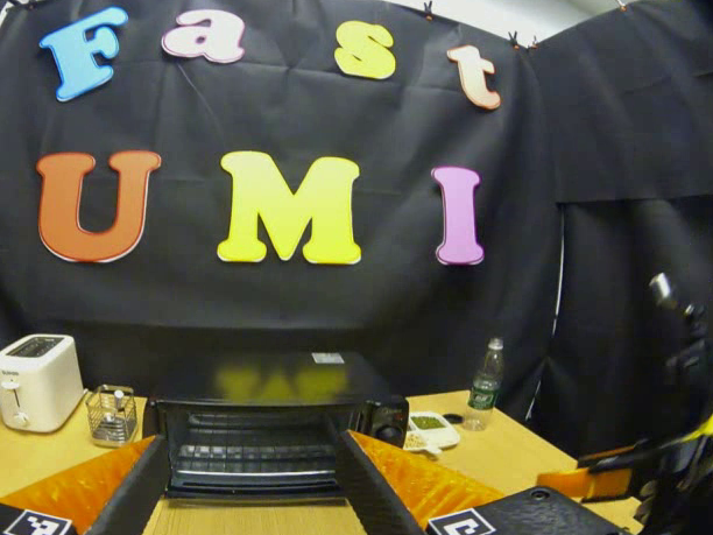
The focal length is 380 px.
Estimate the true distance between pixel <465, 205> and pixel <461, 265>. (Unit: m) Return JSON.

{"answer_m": 0.170}

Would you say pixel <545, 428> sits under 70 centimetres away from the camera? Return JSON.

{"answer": false}

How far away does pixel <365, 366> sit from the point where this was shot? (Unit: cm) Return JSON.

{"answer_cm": 53.3}

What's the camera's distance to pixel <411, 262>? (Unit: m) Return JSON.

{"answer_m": 0.877}

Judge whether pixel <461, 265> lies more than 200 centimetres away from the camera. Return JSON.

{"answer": false}

